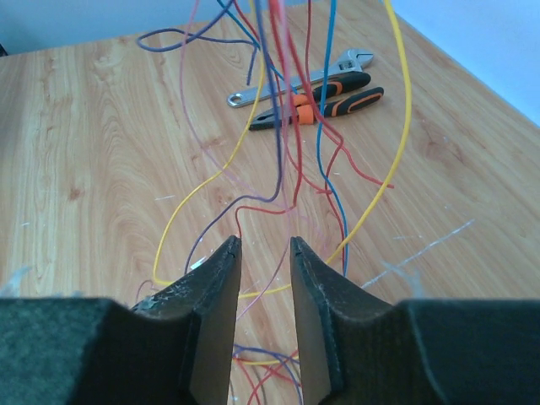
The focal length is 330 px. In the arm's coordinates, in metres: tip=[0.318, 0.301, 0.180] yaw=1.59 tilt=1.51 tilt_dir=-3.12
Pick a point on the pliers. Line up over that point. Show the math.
Pliers: at (351, 82)
Going straight down, the gripper lands at: (256, 339)
Error right in the picture ≈ 0.129 m
Error up in the picture ≈ 0.344 m
Picture right, in the arm's axes = (cos(yaw), sin(yaw)) = (cos(1.59), sin(1.59)) = (-0.019, 1.000)
Picture up, in the arm's axes = (-sin(yaw), cos(yaw)) = (-1.000, -0.019)
Move = error right × picture right + error up × picture up = 0.129 × (-0.019, 1.000) + 0.344 × (-1.000, -0.019) = (-0.346, 0.122) m
Target = tip + move = (0.318, 0.301) + (-0.346, 0.122) = (-0.028, 0.423) m
Length of the move = √((-0.346)² + 0.122²) = 0.367 m
Lined up already (within 0.02 m)? 0.367 ≥ 0.02, so no
